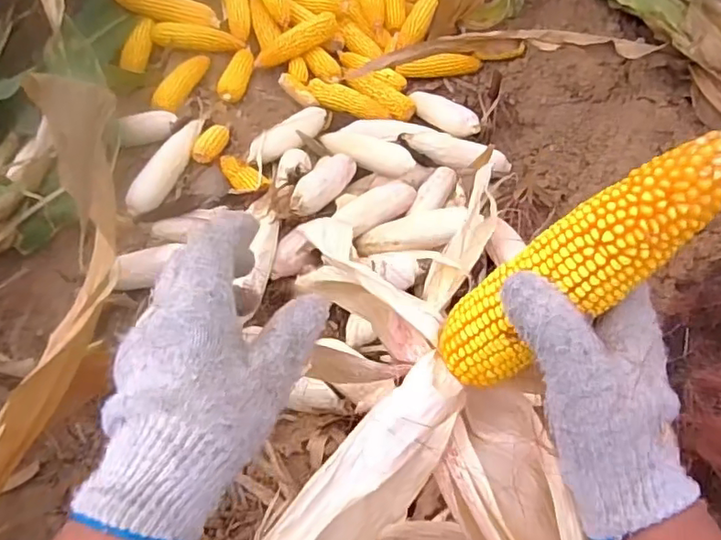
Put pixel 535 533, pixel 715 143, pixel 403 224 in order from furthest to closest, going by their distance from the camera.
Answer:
1. pixel 403 224
2. pixel 535 533
3. pixel 715 143

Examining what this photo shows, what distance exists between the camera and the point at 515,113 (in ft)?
3.777

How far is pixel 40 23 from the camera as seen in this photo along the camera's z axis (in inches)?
45.50

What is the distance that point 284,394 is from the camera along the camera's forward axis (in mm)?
319

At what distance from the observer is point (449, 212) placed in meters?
0.978

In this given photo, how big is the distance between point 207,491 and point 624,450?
0.663 ft

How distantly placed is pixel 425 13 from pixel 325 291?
38.49 inches

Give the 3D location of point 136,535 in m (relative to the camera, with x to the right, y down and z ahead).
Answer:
(-0.098, 0.119, 0.274)

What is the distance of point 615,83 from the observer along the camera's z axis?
3.612ft

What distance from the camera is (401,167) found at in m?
1.028

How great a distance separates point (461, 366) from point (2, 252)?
86.4 cm

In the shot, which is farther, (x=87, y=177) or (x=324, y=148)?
(x=324, y=148)

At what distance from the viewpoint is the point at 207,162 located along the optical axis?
1.089 m

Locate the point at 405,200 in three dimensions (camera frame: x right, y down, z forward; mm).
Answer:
(80, -119, 988)

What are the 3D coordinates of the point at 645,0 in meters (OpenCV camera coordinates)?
(0.560, -0.531, 1.067)

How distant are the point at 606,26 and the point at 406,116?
0.470m

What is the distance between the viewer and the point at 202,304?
1.032ft

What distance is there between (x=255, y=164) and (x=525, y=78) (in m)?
0.599

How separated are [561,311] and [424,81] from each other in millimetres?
1085

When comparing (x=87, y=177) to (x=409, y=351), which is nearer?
(x=409, y=351)

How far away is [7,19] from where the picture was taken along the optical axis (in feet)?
3.700

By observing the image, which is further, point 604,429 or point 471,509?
point 471,509

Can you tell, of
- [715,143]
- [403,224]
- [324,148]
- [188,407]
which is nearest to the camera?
[715,143]
